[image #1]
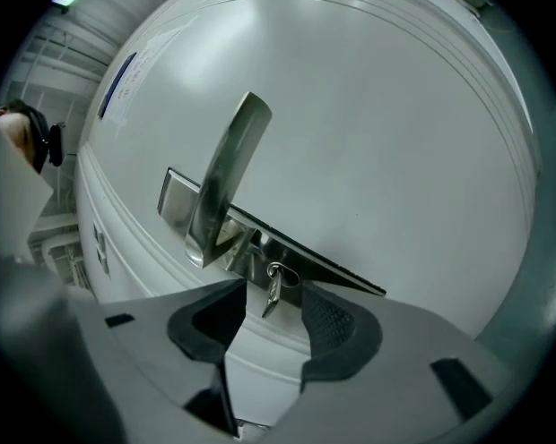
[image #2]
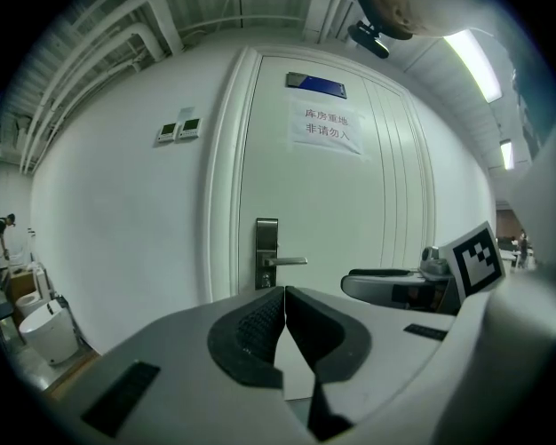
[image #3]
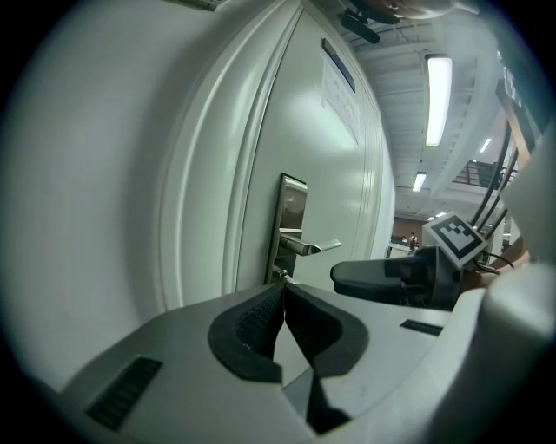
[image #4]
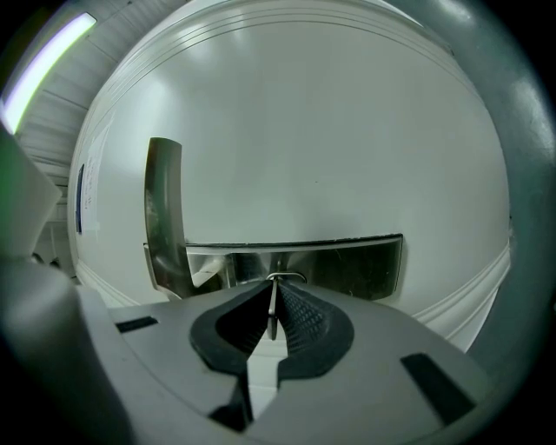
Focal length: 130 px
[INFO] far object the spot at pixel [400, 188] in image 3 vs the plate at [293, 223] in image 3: the spot at pixel [400, 188] in image 3
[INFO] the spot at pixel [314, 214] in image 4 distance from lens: 11.7 cm
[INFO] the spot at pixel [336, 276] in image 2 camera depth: 43.8 cm
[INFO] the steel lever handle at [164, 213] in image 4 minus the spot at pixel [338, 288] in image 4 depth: -4.5 cm
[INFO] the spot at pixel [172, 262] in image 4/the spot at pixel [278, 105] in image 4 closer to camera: the spot at pixel [172, 262] in image 4
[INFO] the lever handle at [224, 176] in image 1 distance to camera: 7.7 cm
